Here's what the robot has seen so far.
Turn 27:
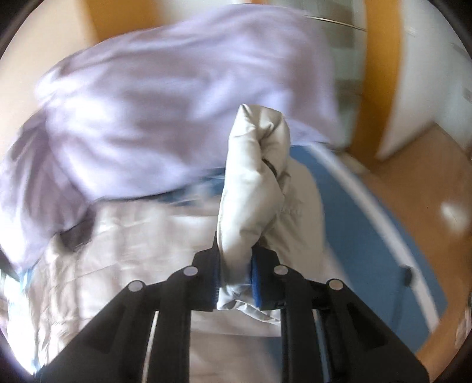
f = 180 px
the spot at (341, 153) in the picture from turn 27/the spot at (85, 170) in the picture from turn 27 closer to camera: spot at (85, 170) in the picture from turn 27
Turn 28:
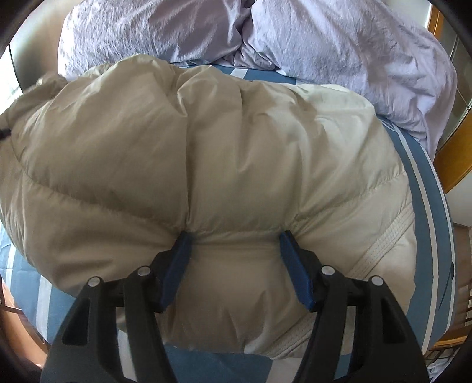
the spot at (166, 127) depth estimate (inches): 3.8
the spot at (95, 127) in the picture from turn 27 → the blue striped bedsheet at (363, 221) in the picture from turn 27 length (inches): 18.0
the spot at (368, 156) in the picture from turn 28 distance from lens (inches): 4.4
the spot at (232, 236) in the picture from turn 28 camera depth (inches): 4.3
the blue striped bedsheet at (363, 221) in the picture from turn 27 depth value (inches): 9.8
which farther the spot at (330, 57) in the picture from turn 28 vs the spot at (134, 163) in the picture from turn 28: spot at (330, 57) in the picture from turn 28
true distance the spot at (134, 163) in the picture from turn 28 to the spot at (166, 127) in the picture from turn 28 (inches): 1.1
